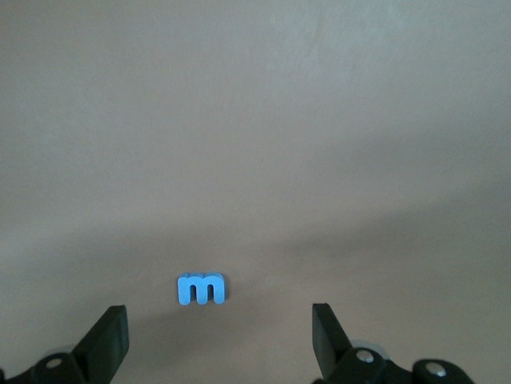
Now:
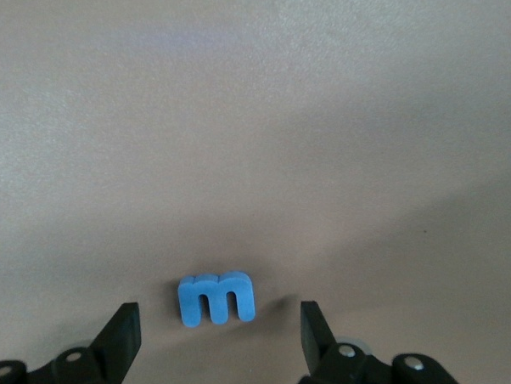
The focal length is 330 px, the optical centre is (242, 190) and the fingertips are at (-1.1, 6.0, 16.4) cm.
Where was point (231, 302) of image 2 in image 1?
[210, 291]
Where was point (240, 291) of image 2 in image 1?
[217, 285]
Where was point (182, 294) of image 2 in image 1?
[181, 283]
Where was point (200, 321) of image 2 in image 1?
[190, 301]
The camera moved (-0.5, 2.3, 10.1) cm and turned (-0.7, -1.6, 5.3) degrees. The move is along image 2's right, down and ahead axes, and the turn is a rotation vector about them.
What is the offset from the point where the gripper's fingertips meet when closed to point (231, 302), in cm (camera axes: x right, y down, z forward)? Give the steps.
Match in image 1: (210, 291)
Lens distortion: small, but the parallax is too slight for a reliable depth
Estimated depth: about 16.9 cm
Right of the camera = (x - centre x) * depth / focal length = (231 - 242) * 16.9 / 330 = -0.6 cm
Down from the camera = (y - centre y) * depth / focal length = (302 - 190) * 16.9 / 330 = 5.7 cm
Offset = (right, down, depth) - fingertips = (-0.6, 5.7, 16.9) - (-1.1, 6.0, 16.4) = (0.5, -0.3, 0.5) cm
Would the fingertips close on that exact spot? maybe
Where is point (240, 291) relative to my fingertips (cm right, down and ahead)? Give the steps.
Match in image 1: (217, 285)
Lens distortion: small
Without the rotation = (217, 285) rotated by (0.7, 1.6, -5.3) degrees = (235, 282)
Shift in y = 282 - 291 = -9 px, too small to triangulate
Estimated depth: about 16.0 cm
Right of the camera = (x - centre x) * depth / focal length = (240 - 242) * 16.0 / 330 = -0.1 cm
Down from the camera = (y - centre y) * depth / focal length = (291 - 190) * 16.0 / 330 = 4.9 cm
Offset = (right, down, depth) - fingertips = (-0.1, 4.9, 16.0) - (-1.1, 6.0, 16.4) = (1.0, -1.1, -0.4) cm
Would the fingertips close on that exact spot? maybe
